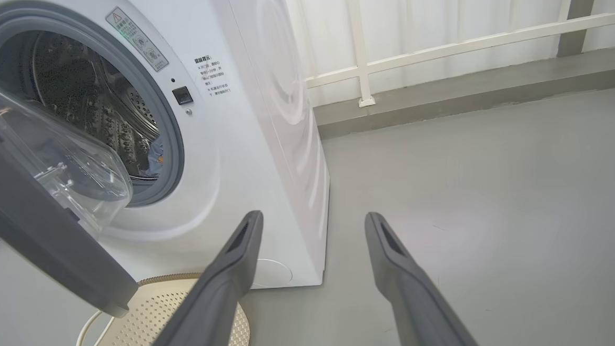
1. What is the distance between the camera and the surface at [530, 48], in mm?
about 1023mm
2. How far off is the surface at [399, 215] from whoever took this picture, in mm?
about 657mm
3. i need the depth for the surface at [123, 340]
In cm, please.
about 48.6cm
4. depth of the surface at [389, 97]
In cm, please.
about 112.9cm
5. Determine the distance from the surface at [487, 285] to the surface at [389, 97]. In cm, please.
about 86.1cm
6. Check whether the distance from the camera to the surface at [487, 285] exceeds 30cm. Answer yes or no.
yes
